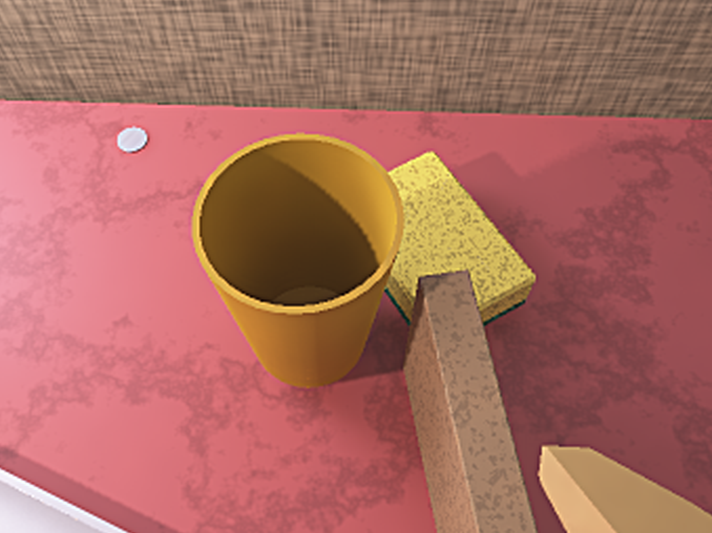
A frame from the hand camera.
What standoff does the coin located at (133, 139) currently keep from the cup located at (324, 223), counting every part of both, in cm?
13 centimeters.
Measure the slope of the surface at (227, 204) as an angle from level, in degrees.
83 degrees.
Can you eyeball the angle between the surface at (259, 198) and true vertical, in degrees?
7 degrees.
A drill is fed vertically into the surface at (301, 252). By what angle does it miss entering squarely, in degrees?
83 degrees.
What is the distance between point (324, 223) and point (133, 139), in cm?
17 centimeters.
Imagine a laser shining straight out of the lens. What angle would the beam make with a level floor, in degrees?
61 degrees.
